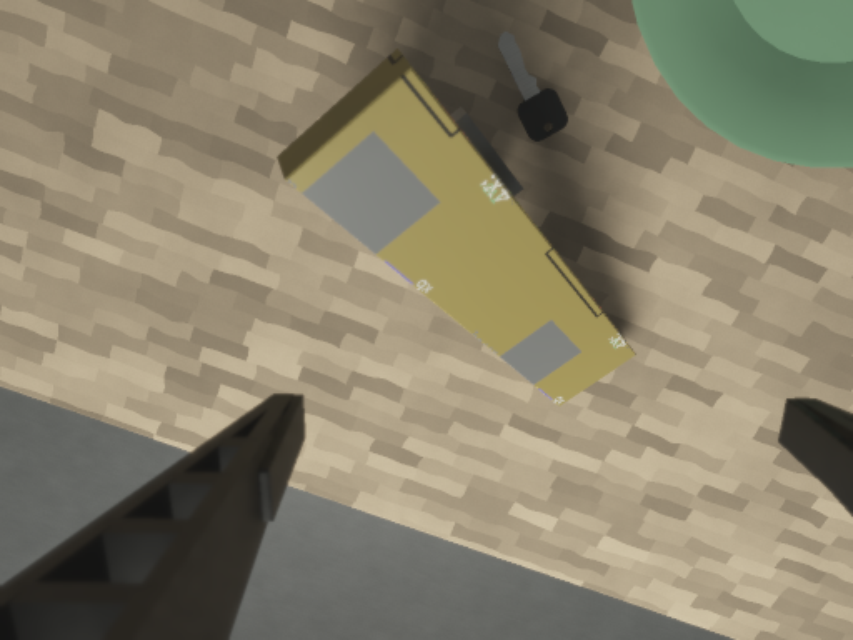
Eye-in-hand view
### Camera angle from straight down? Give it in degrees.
20

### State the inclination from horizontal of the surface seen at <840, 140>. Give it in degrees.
20

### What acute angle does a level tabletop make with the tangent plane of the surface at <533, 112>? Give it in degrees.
0

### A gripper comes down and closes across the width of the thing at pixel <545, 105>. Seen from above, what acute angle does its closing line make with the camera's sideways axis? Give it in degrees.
33

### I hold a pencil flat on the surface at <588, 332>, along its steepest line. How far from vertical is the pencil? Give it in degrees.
56

